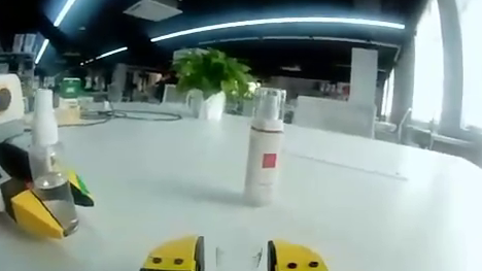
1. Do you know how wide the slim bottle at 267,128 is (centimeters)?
3.1 centimeters
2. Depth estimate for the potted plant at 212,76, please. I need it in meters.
0.840 meters
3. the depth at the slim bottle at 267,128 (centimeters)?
21.1 centimeters
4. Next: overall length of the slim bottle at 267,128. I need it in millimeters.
124 millimeters
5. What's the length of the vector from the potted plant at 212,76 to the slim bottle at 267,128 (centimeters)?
68.2 centimeters
